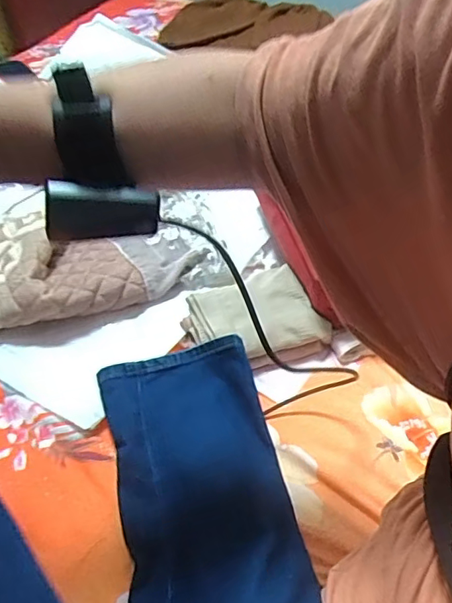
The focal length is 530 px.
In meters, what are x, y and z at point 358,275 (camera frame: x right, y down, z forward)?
(0.084, -0.017, 0.331)

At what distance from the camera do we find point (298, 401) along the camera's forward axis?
2.026 ft

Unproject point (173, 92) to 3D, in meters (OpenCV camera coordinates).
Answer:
(-0.032, -0.128, 0.332)

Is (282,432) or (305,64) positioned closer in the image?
(305,64)

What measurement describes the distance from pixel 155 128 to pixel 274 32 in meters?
1.482

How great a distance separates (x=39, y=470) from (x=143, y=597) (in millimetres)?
178

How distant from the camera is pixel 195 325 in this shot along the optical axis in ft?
2.226

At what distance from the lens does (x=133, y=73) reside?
33.5 centimetres

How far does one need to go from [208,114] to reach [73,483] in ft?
1.339

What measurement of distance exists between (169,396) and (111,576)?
186mm

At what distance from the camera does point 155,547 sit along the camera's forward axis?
19.96 inches

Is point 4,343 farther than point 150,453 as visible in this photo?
Yes

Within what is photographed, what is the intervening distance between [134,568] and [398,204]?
1.353ft

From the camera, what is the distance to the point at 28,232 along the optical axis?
2.421ft

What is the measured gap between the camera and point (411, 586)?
33.2 cm

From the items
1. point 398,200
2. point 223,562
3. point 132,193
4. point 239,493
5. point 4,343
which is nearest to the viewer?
point 398,200

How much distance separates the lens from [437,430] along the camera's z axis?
1.896ft

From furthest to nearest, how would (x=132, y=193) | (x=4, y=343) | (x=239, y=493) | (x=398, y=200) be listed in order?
(x=4, y=343) > (x=239, y=493) > (x=132, y=193) > (x=398, y=200)

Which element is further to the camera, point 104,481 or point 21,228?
point 21,228

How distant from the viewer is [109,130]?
0.336m

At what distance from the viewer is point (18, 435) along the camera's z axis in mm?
606

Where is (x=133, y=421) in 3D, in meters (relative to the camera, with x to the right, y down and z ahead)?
(-0.098, 0.129, 0.572)

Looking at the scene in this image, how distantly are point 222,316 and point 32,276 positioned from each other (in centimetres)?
24.3
